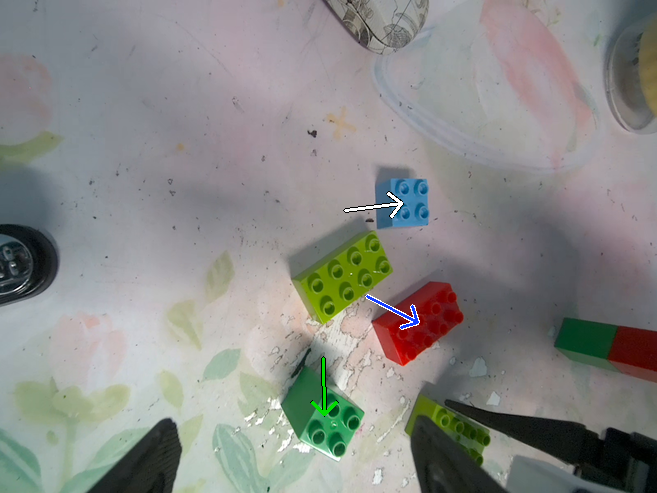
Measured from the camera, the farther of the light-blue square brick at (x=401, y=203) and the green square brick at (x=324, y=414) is the light-blue square brick.
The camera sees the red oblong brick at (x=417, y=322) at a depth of 20.4 cm.
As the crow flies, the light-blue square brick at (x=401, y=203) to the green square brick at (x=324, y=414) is 14.1 cm.
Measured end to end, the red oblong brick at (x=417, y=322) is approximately 6.8 cm.
